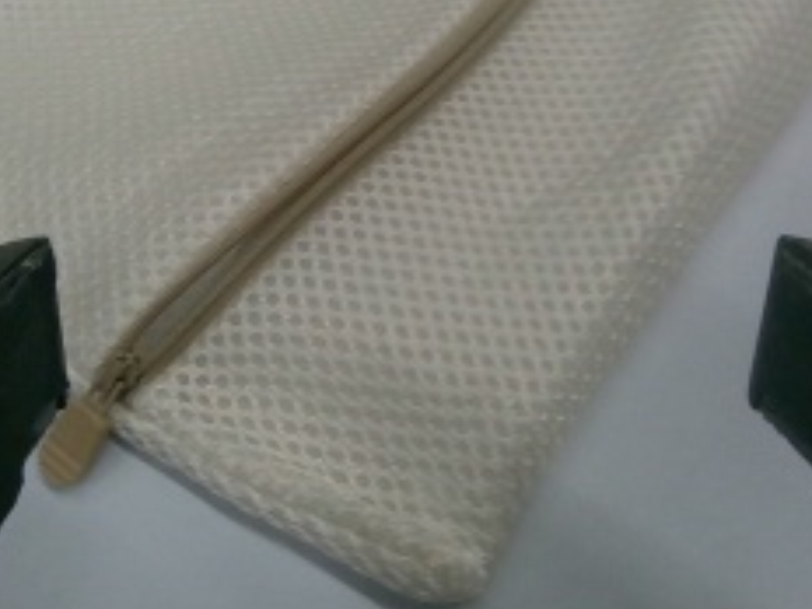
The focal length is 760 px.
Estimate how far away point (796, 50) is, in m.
0.19
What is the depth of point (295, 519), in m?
0.14
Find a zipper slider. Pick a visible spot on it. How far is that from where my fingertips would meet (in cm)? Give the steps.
Where the fingertips would meet: pixel (401, 267), depth ≈ 11.2 cm
Zipper slider: pixel (78, 435), depth ≈ 14.8 cm
Ahead = object depth - fingertip depth = 14.8 - 11.2 = 3.6 cm
Right of the fingertips ≈ -6.0 cm
Down from the fingertips ≈ 3.5 cm
Straight-line distance = sqrt(ahead^2 + right^2 + down^2) = sqrt(3.6^2 + (-6.0)^2 + 3.5^2) = 7.8 cm
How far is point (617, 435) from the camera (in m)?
0.15
